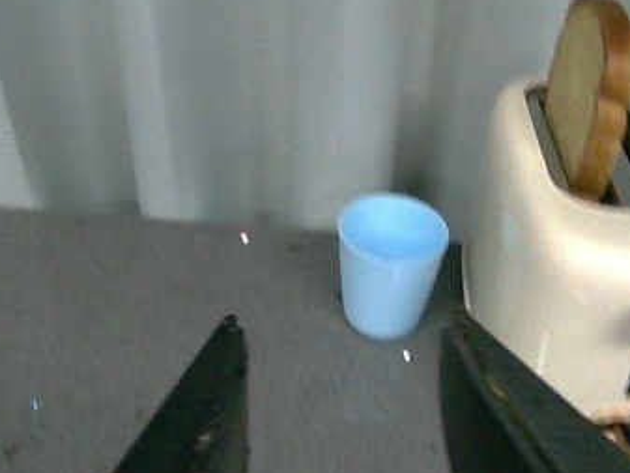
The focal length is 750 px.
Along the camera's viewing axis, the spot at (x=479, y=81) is 0.59m out.
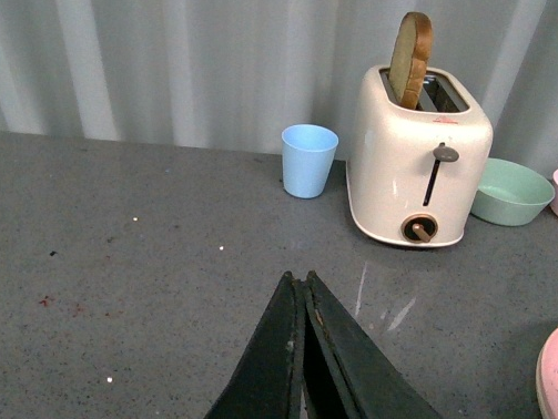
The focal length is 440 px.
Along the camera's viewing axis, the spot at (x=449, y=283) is 0.51m out.
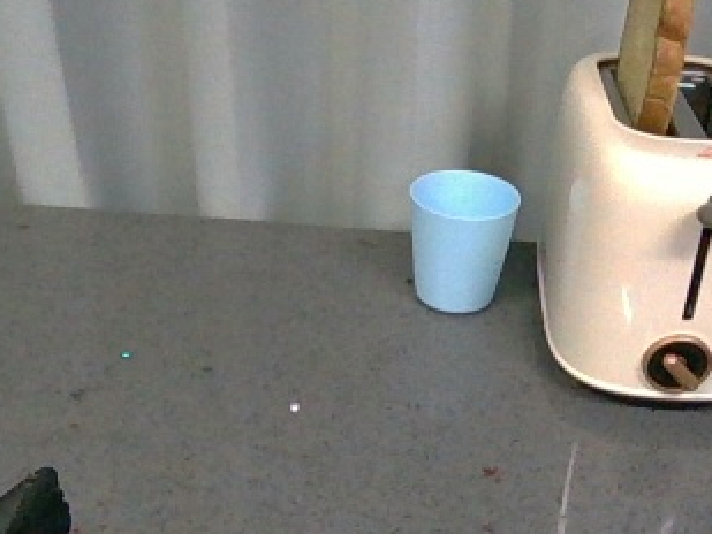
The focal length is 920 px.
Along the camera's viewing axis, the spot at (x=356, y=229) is 0.79m out.
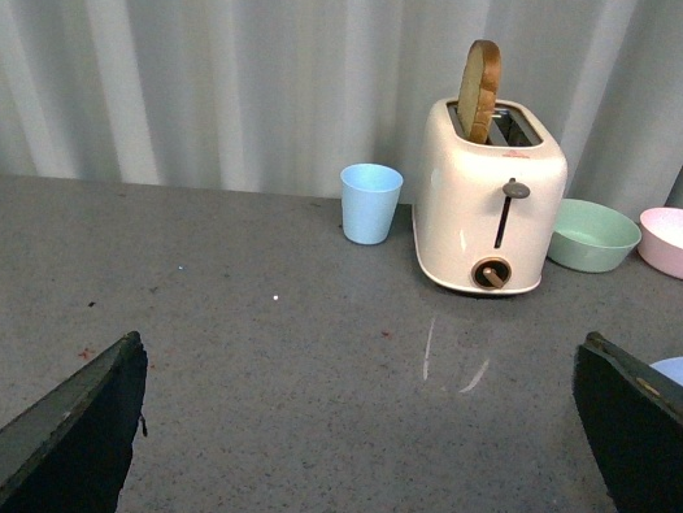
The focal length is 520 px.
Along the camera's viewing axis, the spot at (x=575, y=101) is 0.68m out.
